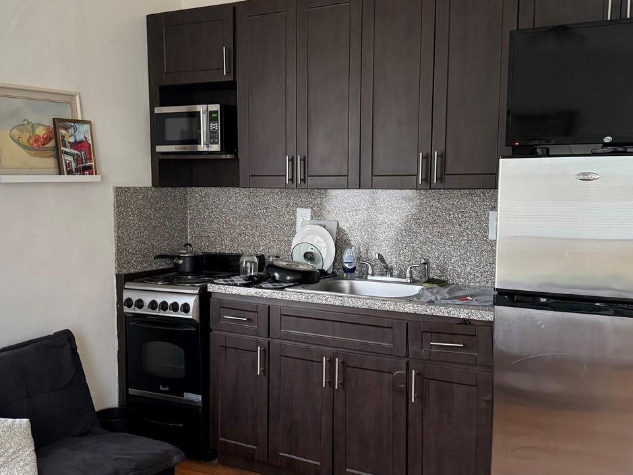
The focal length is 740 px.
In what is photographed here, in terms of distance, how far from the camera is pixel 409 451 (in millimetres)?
3411

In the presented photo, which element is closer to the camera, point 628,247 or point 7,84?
point 628,247

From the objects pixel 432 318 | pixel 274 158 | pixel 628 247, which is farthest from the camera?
pixel 274 158

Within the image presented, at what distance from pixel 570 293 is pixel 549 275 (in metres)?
0.11

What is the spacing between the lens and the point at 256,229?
451 cm

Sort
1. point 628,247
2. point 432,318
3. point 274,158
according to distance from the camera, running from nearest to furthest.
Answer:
point 628,247
point 432,318
point 274,158

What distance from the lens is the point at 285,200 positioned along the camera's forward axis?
14.4ft

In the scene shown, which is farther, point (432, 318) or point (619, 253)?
point (432, 318)

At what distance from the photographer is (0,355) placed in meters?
3.31

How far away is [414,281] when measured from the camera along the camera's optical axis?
13.0 feet

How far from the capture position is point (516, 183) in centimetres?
300

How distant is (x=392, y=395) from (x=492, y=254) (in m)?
0.91

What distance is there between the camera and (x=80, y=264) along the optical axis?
3.97 m

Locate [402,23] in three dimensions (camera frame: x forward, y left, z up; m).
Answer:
(3.59, -0.40, 1.01)

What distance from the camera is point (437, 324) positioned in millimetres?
3322

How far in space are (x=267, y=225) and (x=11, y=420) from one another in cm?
202

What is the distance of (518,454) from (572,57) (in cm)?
158

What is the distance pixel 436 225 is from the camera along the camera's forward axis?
3.94m

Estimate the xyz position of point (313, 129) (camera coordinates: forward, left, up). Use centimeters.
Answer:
(388, 2, 55)

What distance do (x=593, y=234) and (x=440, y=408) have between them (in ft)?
3.35

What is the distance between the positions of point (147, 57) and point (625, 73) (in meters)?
2.66

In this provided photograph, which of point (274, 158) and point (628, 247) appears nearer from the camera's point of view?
point (628, 247)

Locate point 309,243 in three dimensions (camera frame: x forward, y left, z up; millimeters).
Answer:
(4258, 41, -35)
